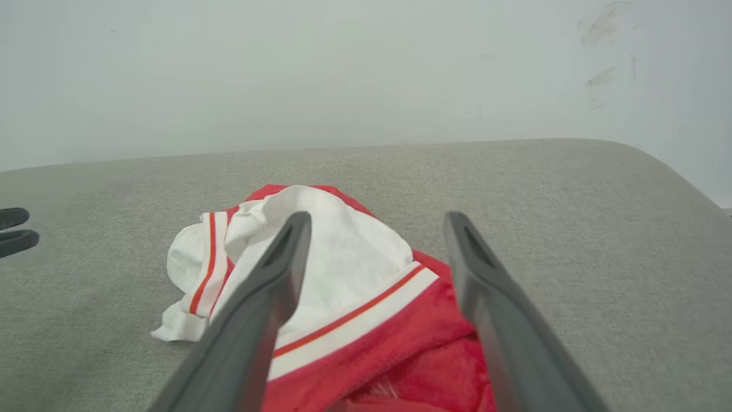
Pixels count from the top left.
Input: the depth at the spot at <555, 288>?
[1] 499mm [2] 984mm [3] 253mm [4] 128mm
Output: 3
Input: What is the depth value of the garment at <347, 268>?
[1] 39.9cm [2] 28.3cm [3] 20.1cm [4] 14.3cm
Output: 3
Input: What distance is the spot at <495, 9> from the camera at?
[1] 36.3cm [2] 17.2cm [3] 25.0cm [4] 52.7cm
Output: 4
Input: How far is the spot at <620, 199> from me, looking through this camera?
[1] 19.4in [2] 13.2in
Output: 2
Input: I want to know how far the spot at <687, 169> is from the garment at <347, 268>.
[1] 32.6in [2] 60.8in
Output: 1
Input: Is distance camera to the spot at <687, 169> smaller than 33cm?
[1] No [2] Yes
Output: 1
